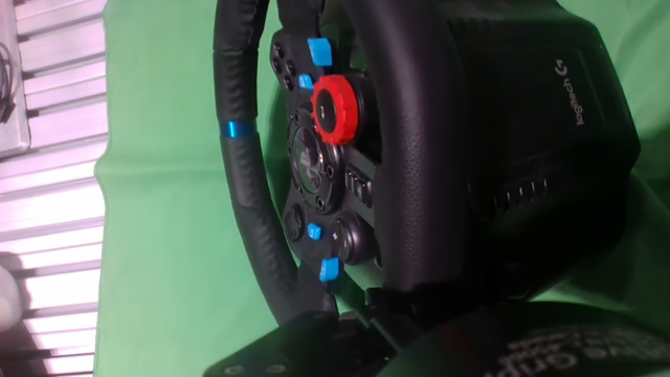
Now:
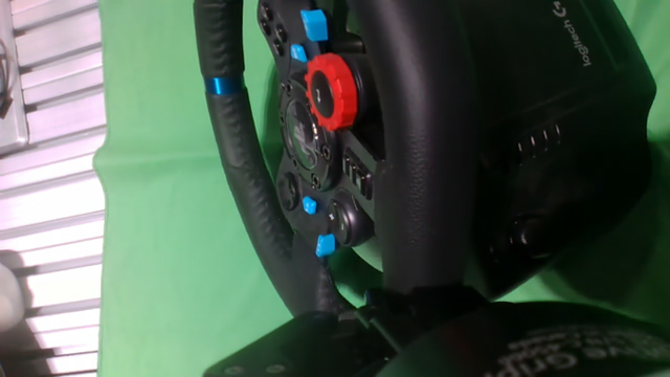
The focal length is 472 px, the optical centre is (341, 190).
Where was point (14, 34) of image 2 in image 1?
[17, 39]
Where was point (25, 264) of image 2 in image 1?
[24, 266]
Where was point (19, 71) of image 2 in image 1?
[22, 77]
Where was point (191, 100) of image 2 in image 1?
[193, 113]
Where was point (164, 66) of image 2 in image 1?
[168, 79]
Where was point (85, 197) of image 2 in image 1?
[85, 203]
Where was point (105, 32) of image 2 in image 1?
[109, 43]
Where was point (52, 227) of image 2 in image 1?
[52, 231]
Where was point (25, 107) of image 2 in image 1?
[27, 112]
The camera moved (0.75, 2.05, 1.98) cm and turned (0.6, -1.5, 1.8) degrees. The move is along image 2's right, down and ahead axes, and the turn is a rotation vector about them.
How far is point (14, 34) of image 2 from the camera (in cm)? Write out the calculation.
Same point in image 1: (17, 39)
Lens distortion: small
With the camera's turn undone = (17, 39) rotated by (-0.6, 1.5, -1.8) degrees = (31, 57)
Parallax in y = 57 - 34 = 23 px
Pixels from centre = 57 - 190 = -133 px
Depth = (focal length · move down - pixels from centre · move ahead) / parallax = (472 · 2.05 - (-133) · 1.98) / 23 = (967.6 - (-263.34)) / 23 = 1230.94 / 23 = 53.5 cm
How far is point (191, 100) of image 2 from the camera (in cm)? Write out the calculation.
Same point in image 1: (193, 113)
Lens distortion: small
With the camera's turn undone = (193, 113) rotated by (-0.6, 1.5, -1.8) degrees = (204, 123)
Parallax in y = 123 - 100 = 23 px
Pixels from centre = 123 - 190 = -67 px
Depth = (focal length · move down - pixels from centre · move ahead) / parallax = (472 · 2.05 - (-67) · 1.98) / 23 = (967.6 - (-132.66)) / 23 = 1100.26 / 23 = 47.8 cm
